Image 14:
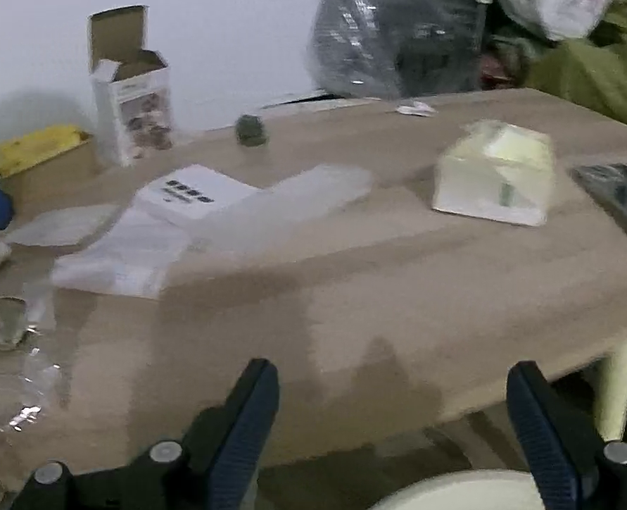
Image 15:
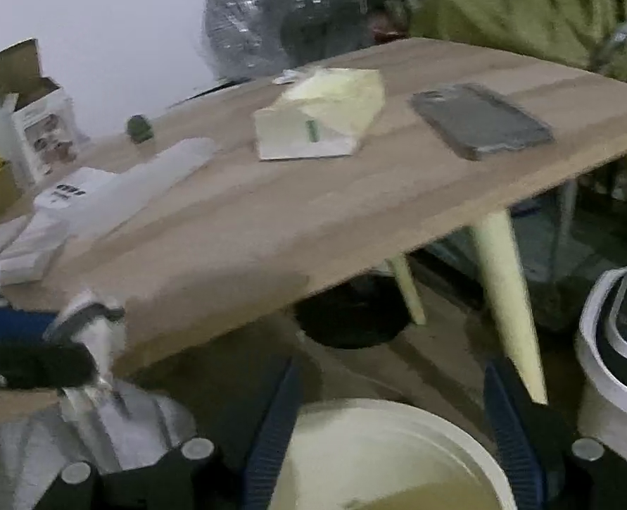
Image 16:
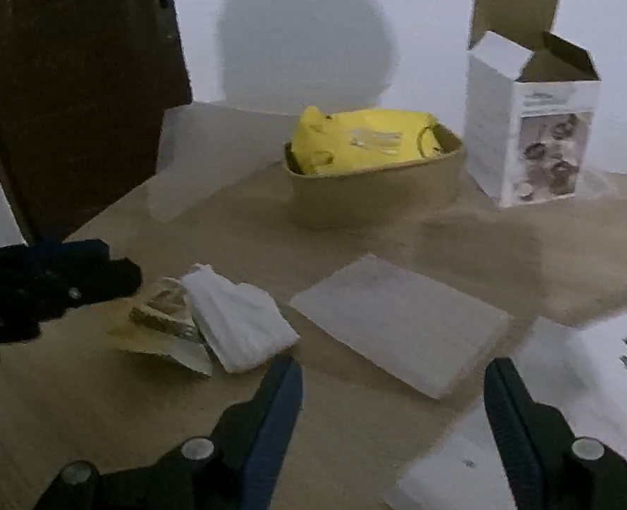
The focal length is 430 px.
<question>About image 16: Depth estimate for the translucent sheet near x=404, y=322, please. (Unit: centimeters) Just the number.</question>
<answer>26.9</answer>
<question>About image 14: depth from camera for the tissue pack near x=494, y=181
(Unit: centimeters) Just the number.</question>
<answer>30.6</answer>
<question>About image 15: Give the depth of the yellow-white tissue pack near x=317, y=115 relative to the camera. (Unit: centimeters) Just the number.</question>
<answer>33.7</answer>
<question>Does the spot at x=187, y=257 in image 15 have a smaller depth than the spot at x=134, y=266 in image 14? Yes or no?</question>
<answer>Yes</answer>
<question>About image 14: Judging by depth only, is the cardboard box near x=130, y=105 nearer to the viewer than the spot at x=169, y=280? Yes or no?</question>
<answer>No</answer>
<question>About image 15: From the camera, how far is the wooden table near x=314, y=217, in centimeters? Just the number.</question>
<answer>28.4</answer>
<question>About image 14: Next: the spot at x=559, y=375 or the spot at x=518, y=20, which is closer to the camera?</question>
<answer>spot at x=559, y=375</answer>
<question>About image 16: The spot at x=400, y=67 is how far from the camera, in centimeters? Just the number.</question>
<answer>59.6</answer>
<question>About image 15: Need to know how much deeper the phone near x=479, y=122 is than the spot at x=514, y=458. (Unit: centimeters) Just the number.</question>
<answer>24.4</answer>
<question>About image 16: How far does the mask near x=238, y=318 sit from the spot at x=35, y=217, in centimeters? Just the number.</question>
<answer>126.8</answer>
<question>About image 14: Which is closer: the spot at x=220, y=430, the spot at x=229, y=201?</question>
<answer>spot at x=220, y=430</answer>
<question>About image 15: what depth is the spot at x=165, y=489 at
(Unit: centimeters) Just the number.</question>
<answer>6.9</answer>
